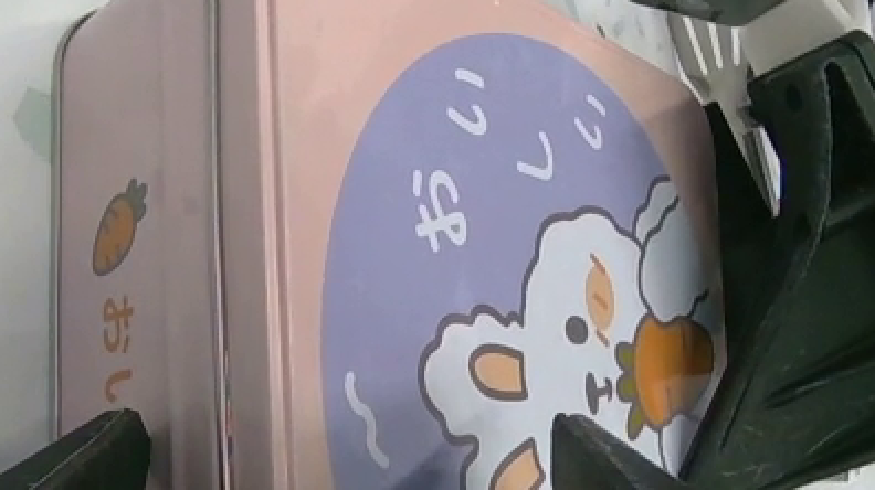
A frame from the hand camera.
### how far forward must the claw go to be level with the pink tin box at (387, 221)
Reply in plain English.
The along-axis distance from the fingertips to the pink tin box works out to 28 millimeters.

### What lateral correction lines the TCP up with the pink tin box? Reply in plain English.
The side offset from the fingertips to the pink tin box works out to 7 millimeters to the right.

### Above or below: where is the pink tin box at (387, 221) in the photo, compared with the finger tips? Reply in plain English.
In the photo, the pink tin box at (387, 221) is above the finger tips.

